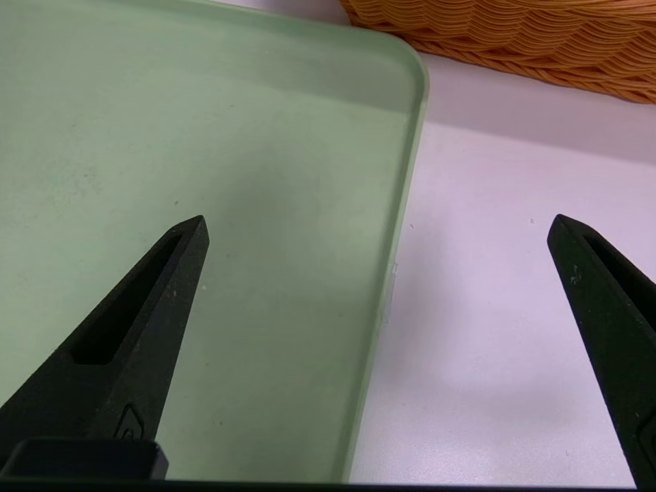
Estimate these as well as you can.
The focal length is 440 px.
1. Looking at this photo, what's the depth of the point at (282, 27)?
approximately 261 millimetres
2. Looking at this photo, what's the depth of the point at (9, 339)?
approximately 215 millimetres
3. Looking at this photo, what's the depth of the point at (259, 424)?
approximately 200 millimetres
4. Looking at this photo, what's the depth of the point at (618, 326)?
approximately 83 millimetres
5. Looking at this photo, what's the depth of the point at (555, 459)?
approximately 192 millimetres
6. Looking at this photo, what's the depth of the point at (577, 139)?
approximately 240 millimetres
